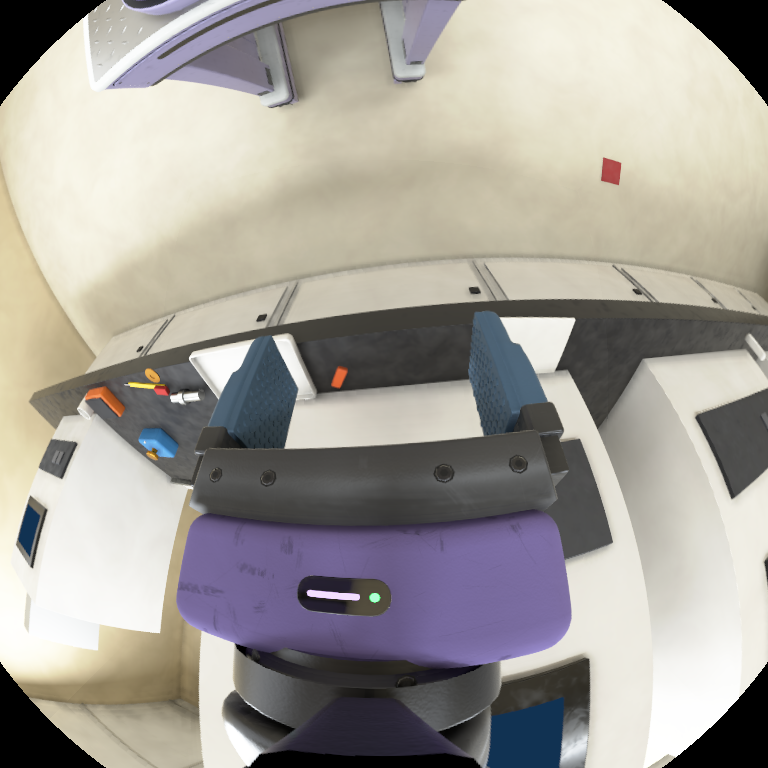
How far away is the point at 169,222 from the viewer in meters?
1.022

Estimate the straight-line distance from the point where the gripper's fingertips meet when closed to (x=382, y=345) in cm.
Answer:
43.4

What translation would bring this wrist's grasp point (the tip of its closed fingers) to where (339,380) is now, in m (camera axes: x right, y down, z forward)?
(-0.093, 0.006, 0.486)

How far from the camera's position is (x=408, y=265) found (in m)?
1.279

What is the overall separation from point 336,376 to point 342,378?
1.4 cm

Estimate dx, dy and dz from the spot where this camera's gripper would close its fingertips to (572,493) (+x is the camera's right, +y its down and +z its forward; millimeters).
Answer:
(336, 207, 271)

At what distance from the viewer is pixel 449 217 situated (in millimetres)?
1122

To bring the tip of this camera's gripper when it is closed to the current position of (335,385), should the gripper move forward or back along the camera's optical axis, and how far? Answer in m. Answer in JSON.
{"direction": "forward", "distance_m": 0.498}

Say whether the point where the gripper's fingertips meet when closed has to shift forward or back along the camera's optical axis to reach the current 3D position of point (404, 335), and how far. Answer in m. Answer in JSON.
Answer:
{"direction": "forward", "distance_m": 0.411}

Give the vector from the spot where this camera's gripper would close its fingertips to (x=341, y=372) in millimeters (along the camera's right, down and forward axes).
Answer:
(-86, -10, 468)

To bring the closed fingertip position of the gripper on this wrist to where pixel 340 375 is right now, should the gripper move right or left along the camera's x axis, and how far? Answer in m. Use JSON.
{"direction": "left", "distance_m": 0.089}

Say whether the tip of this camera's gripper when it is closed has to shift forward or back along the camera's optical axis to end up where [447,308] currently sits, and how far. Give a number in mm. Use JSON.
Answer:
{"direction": "forward", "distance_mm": 432}

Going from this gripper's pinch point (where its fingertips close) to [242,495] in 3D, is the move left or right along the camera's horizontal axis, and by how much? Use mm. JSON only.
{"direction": "left", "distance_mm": 32}

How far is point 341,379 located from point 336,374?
1.8 cm

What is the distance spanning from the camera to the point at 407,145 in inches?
34.66

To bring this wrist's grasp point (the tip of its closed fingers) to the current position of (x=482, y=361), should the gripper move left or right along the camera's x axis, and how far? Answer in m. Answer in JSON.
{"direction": "right", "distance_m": 0.043}

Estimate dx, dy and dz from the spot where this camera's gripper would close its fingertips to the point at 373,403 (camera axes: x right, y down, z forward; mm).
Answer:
(-19, 56, 492)

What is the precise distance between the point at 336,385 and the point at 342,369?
51 mm

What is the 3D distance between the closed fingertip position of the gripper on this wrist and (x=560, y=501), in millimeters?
462

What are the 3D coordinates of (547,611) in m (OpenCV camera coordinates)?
(0.031, 0.044, 0.036)
